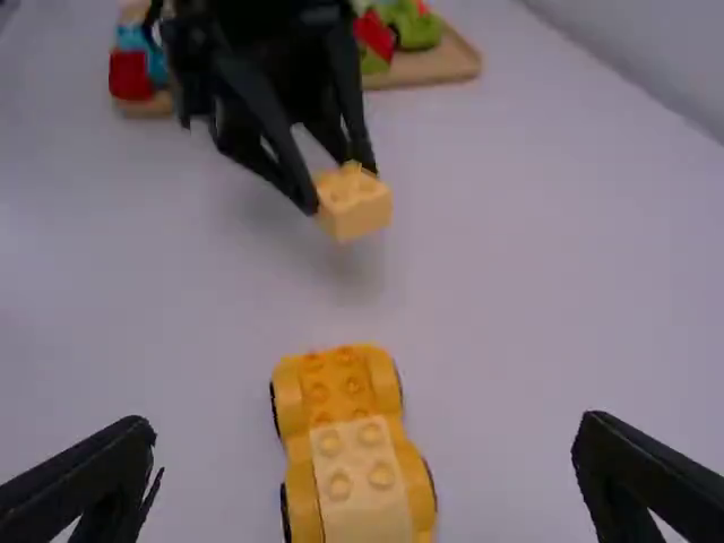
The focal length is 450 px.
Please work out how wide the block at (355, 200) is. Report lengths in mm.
35
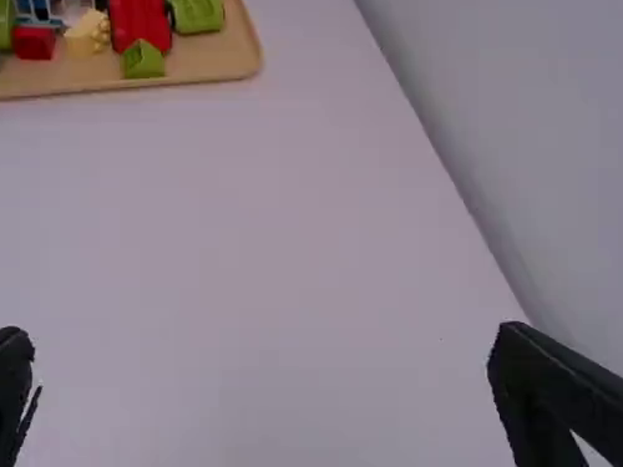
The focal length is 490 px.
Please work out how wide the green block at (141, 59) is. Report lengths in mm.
42
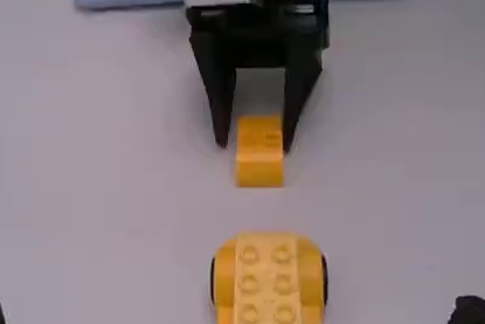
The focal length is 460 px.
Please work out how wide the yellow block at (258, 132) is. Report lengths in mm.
30
